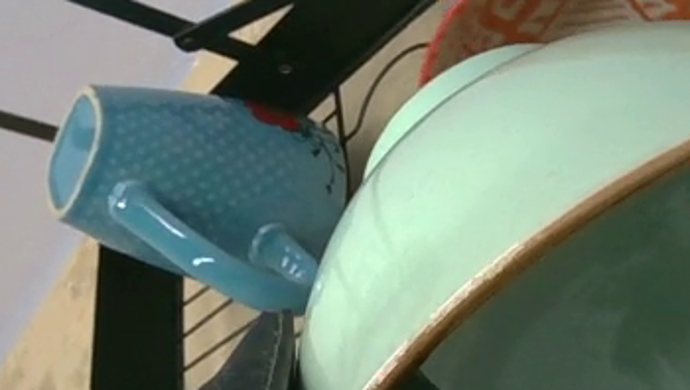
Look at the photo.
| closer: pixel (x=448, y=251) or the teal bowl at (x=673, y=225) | pixel (x=448, y=251) |
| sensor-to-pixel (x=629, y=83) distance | 10.1cm |
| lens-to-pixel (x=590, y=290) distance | 16.4cm |
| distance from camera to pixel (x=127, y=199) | 31.4cm |
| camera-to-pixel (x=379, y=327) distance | 10.0cm |
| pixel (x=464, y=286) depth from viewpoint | 9.4cm |
